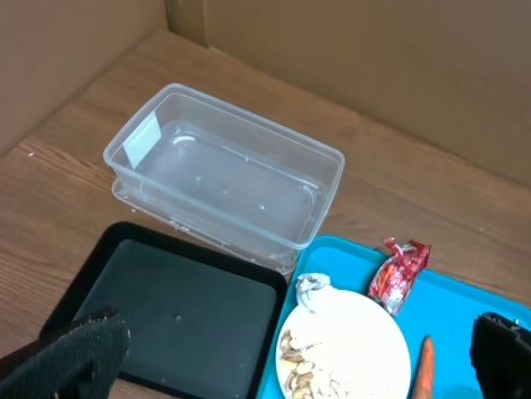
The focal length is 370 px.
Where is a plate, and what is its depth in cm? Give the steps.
Position in the image: (351, 325)
Endpoints: (344, 290), (344, 378)
Size in pixels = 378 - 290 = 88 px
True size ≈ 11.7 cm
Depth = focal length · true size / size in pixels = 370 · 11.7 / 88 = 49.2 cm
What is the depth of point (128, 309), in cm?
49.2
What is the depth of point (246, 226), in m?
0.483
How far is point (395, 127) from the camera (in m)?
0.780
